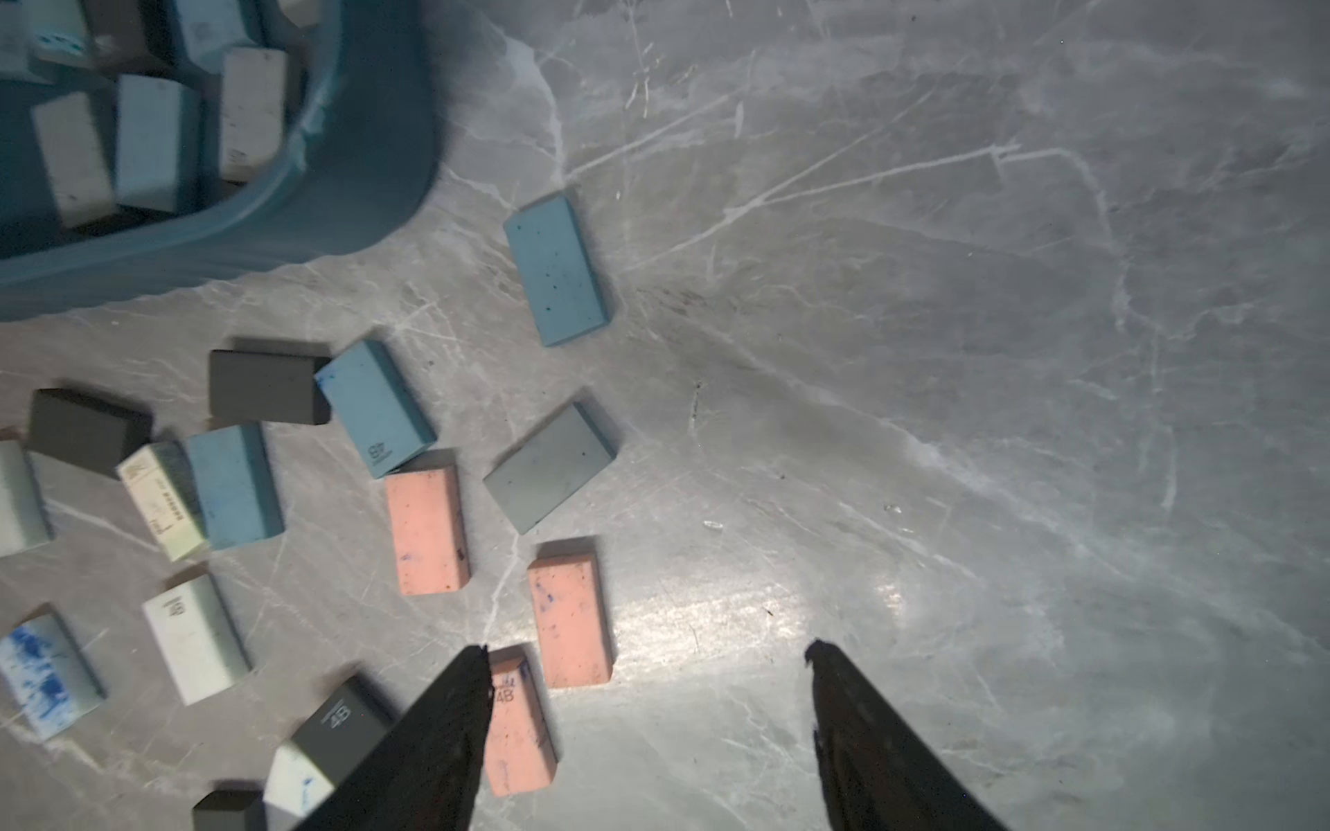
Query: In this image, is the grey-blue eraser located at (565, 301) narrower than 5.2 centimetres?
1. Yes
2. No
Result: 1
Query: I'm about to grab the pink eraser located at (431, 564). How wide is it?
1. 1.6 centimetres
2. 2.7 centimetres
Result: 2
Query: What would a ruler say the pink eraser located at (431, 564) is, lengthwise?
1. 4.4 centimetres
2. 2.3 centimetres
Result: 1
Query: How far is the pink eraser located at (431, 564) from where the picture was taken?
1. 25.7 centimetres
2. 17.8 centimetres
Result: 2
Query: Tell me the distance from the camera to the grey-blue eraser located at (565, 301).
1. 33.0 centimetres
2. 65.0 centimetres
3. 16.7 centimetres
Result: 3
